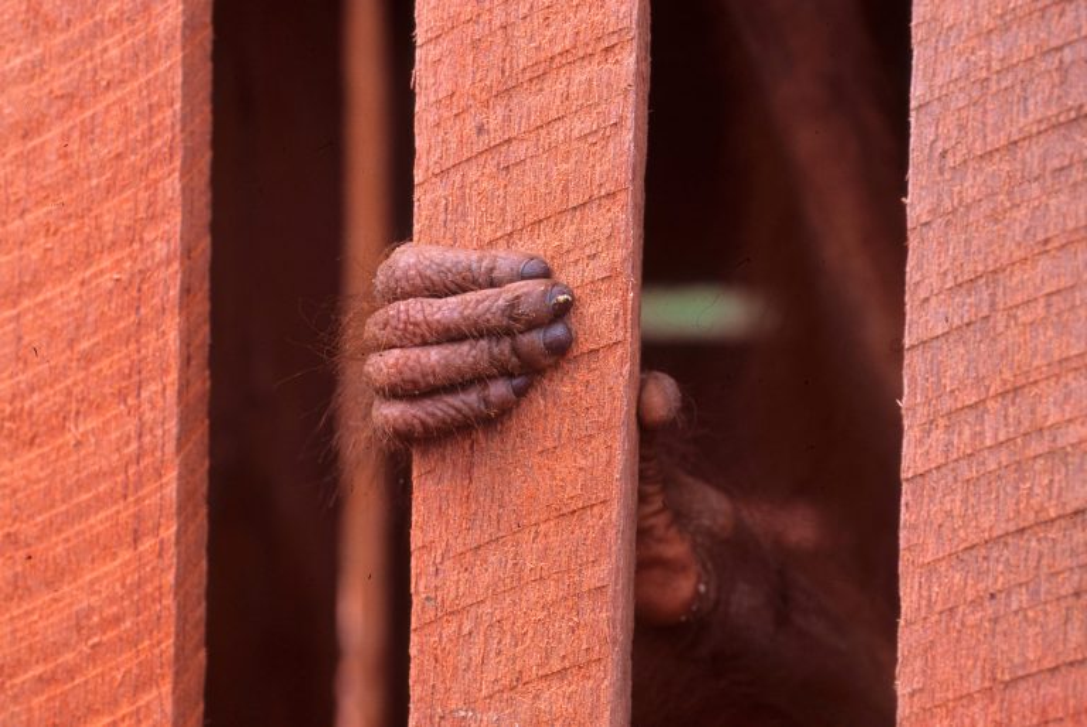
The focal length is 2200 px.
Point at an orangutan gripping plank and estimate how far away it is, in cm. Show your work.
Location: (682, 519)
Endpoints: (389, 260), (873, 723)
Apparent size = sqrt((873 - 389)^2 + (723 - 260)^2) = 670 px
Physical size: about 29.0 cm
Distance = focal length * physical size / apparent size = 2200 * 29.0 / 670 = 95.2 cm
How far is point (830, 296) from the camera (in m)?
1.073
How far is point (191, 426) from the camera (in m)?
0.712
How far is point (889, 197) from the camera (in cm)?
107.5
